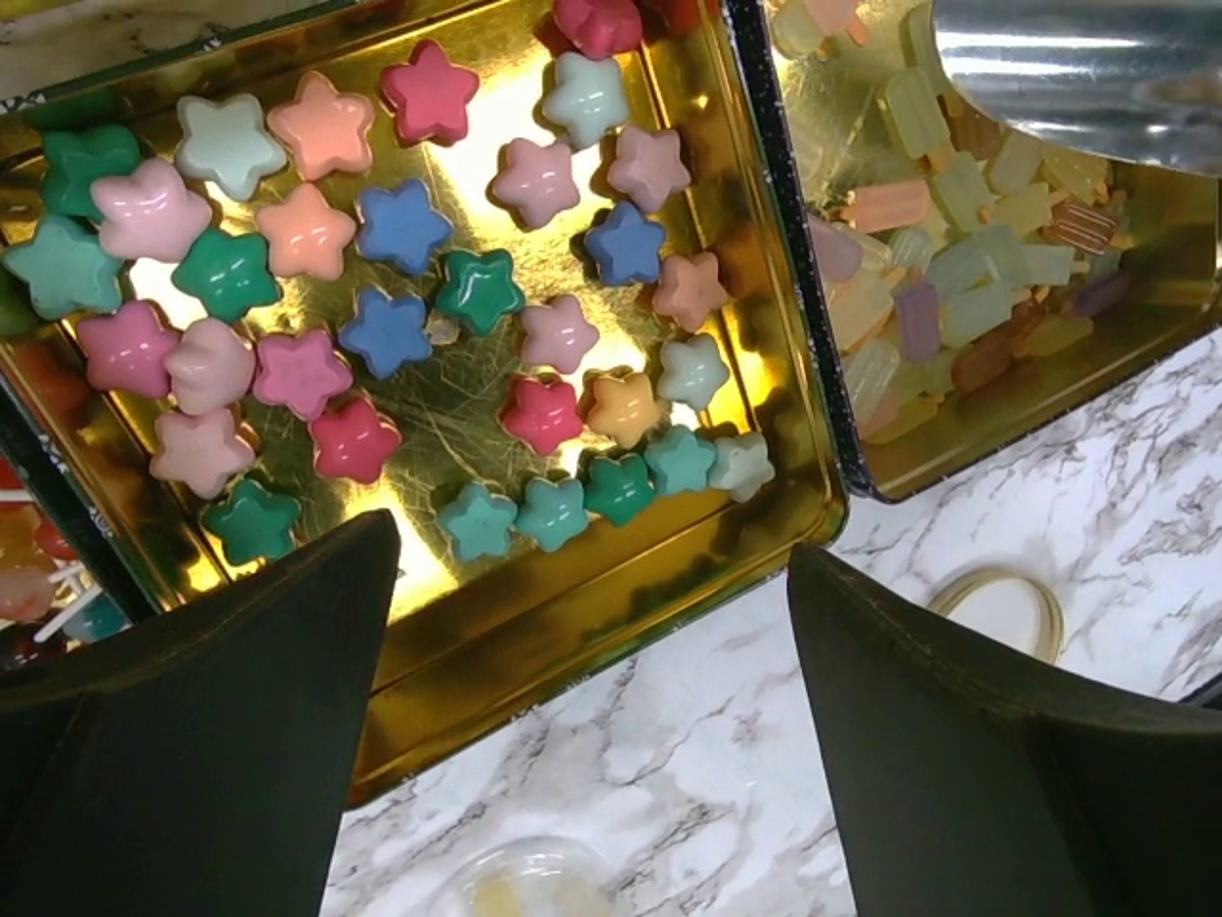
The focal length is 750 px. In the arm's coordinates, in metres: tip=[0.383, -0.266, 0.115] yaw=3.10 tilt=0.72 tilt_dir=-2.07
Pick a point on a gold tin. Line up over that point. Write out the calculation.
Gold tin: at (485, 639)
Going straight down, the gripper lands at: (491, 465)
Gap right in the image ≈ -0.005 m
Gap up in the image ≈ -0.055 m
Image right, in the arm's axes = (cos(yaw), sin(yaw)) = (cos(3.10), sin(3.10)) = (-0.999, 0.042)
Image up, in the arm's axes = (-sin(yaw), cos(yaw)) = (-0.042, -0.999)
Move = gap right * image right + gap up * image up = -0.005 * (-0.999, 0.042) + (-0.055) * (-0.042, -0.999) = (0.007, 0.055) m
Target = tip + move = (0.383, -0.266) + (0.007, 0.055) = (0.390, -0.211) m
Distance to move = sqrt(0.007^2 + 0.055^2) = 0.055 m
Lined up to begin with (within 0.02 m)? 0.055 >= 0.02, so no
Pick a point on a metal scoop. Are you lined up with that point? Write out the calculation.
Metal scoop: at (1110, 77)
Going straight down, the gripper lands at: (491, 465)
Gap right in the image ≈ 0.154 m
Gap up in the image ≈ 0.107 m
Image right, in the arm's axes = (cos(yaw), sin(yaw)) = (cos(3.10), sin(3.10)) = (-0.999, 0.042)
Image up, in the arm's axes = (-sin(yaw), cos(yaw)) = (-0.042, -0.999)
Move = gap right * image right + gap up * image up = 0.154 * (-0.999, 0.042) + 0.107 * (-0.042, -0.999) = (-0.158, -0.100) m
Target = tip + move = (0.383, -0.266) + (-0.158, -0.100) = (0.225, -0.366) m
Distance to move = sqrt((-0.158)^2 + (-0.100)^2) = 0.187 m
Lined up (within 0.02 m)? 0.187 >= 0.02, so no
